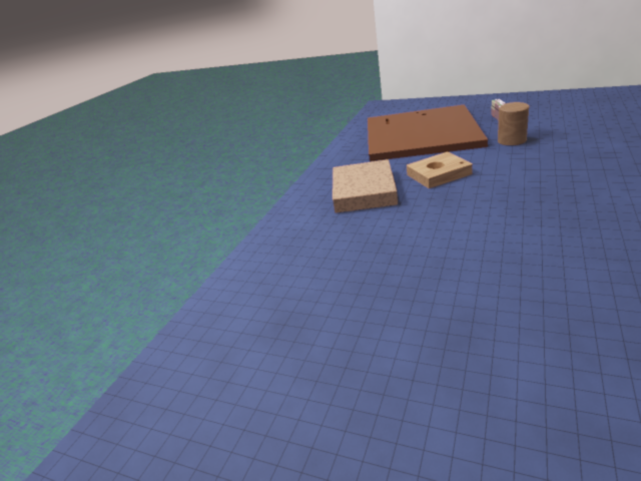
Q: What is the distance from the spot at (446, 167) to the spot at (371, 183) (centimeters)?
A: Around 10 cm
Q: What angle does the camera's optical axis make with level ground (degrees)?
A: Around 31 degrees
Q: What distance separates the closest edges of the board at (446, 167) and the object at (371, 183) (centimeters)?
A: Around 2 cm
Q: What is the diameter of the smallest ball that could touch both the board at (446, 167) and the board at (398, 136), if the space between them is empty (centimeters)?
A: Around 3 cm
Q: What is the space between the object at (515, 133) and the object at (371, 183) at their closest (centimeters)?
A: Around 17 cm
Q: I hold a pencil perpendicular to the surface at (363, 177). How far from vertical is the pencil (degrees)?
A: Around 0 degrees
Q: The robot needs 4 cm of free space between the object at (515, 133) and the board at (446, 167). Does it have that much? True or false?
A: True
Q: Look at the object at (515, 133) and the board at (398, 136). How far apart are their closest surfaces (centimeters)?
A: Around 2 cm
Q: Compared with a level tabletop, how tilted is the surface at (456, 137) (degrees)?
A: Around 1 degree
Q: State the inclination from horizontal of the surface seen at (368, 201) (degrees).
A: Around 90 degrees
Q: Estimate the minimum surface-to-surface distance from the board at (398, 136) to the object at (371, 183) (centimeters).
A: Around 5 cm
